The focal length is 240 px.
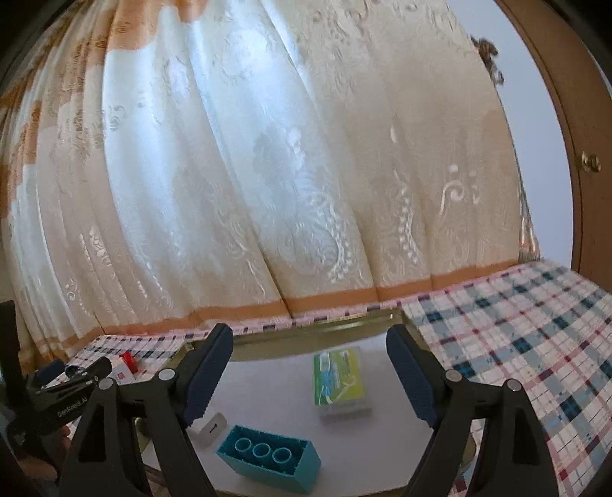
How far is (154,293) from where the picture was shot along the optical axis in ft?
1.318

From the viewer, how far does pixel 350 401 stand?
168 mm

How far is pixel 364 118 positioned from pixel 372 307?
0.929 feet

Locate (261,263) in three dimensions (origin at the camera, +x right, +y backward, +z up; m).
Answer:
(-0.074, -0.369, 0.000)

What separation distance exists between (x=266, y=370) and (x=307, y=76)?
418mm

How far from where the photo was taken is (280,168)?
31.4 centimetres

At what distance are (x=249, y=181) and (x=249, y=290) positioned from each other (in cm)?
17.9

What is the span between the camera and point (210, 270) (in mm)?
391

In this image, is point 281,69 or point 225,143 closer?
point 281,69

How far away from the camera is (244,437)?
13.6cm

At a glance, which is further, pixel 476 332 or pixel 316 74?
pixel 316 74

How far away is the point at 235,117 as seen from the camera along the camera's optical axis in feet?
0.960

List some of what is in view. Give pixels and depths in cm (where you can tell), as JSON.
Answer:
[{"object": "teal brick", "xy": [270, 461], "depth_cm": 11.4}, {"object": "clear box", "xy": [339, 379]}, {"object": "wooden door", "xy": [581, 153]}]

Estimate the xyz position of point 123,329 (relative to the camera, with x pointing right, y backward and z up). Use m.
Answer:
(-0.489, -0.461, -0.175)

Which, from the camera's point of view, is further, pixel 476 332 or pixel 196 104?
pixel 196 104

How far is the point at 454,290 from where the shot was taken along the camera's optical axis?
0.328 m

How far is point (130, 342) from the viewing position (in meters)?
0.421

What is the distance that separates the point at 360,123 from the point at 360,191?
10.0cm
